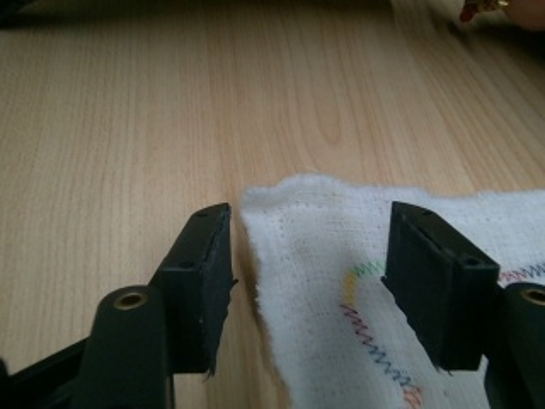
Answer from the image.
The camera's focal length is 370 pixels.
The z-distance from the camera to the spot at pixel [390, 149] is 14.0 cm.
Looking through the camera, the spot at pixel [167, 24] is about 16.2 cm away.
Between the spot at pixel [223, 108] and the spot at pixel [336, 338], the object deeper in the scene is the spot at pixel [223, 108].
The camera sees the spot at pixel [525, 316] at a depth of 5.8 cm.
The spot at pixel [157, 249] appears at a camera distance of 11.4 cm.
